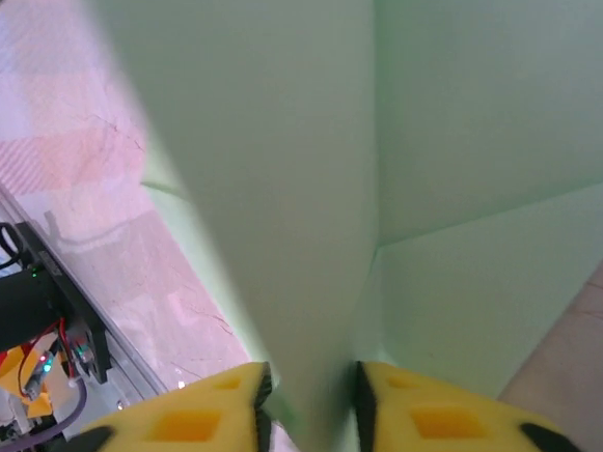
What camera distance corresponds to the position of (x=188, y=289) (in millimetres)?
179

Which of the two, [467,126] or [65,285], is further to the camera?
[65,285]

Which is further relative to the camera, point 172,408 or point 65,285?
point 65,285

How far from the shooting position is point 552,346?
0.237ft

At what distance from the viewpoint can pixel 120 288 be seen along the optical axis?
0.250m

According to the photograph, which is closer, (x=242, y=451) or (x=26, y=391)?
(x=242, y=451)

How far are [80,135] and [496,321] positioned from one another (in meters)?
0.223

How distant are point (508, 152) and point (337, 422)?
2.79 inches

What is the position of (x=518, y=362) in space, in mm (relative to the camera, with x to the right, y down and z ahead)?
(42, 27, 78)

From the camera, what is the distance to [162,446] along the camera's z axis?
58 mm

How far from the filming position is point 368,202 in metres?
0.093

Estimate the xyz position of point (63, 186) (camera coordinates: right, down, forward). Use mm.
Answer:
(-160, -27, 276)

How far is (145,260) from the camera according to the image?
205 mm

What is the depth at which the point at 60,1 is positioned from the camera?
0.612 ft

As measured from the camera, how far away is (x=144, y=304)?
8.92 inches

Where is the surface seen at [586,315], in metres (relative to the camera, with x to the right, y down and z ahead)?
(0.048, 0.015, 0.067)

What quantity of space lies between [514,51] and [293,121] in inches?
2.01

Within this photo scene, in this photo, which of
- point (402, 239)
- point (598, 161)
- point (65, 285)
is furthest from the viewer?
point (65, 285)

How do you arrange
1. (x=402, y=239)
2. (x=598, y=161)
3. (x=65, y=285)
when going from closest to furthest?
1. (x=598, y=161)
2. (x=402, y=239)
3. (x=65, y=285)

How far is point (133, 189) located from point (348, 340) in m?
0.134

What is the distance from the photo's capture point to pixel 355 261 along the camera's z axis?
9.9 cm

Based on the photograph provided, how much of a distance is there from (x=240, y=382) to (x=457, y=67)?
0.070 m
